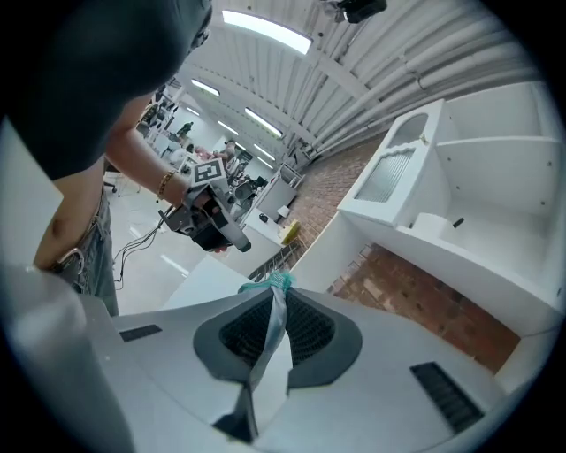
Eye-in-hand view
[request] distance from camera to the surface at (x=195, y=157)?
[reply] Roughly 277.8 cm.
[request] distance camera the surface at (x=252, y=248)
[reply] Roughly 146.1 cm.
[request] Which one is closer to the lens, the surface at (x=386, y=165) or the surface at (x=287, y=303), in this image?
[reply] The surface at (x=287, y=303).
